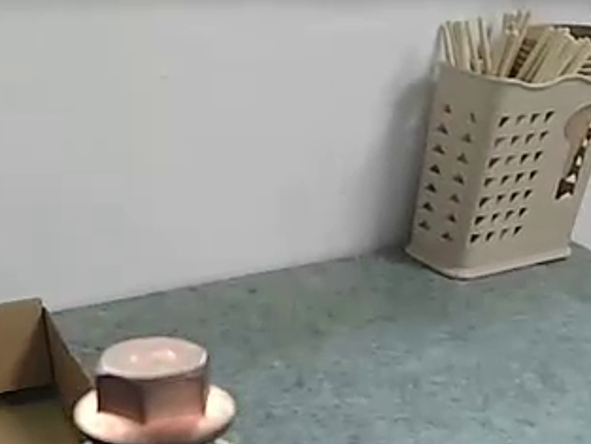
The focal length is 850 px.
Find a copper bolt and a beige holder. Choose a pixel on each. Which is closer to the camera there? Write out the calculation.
Copper bolt: pixel (153, 410), depth ≈ 11.7 cm
Beige holder: pixel (510, 155), depth ≈ 64.2 cm
Compare the depths: 11.7 < 64.2
Closer: copper bolt
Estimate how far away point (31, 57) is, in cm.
49.8
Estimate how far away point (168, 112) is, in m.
0.562
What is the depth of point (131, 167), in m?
0.566
